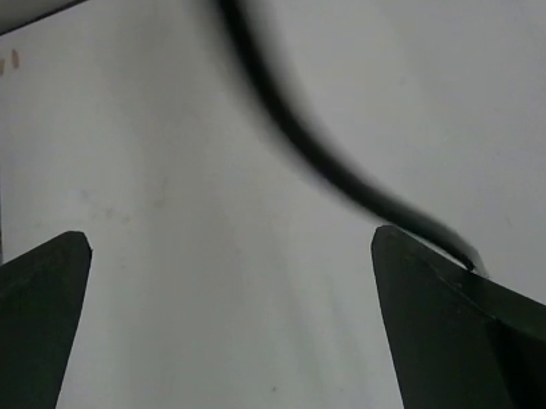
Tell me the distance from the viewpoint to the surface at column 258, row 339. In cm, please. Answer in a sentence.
The surface at column 258, row 339 appears at a camera distance of 41.5 centimetres.
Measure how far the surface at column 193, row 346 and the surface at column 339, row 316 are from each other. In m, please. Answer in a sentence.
The actual distance between the surface at column 193, row 346 and the surface at column 339, row 316 is close to 0.116 metres.
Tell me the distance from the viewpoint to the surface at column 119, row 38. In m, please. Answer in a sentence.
Along the camera's viewing axis, the surface at column 119, row 38 is 0.561 metres out.
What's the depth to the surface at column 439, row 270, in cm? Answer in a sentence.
The range from the camera to the surface at column 439, row 270 is 10.9 centimetres.
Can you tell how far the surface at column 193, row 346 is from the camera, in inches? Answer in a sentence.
In this image, the depth of the surface at column 193, row 346 is roughly 16.7 inches.
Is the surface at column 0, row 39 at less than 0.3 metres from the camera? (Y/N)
N
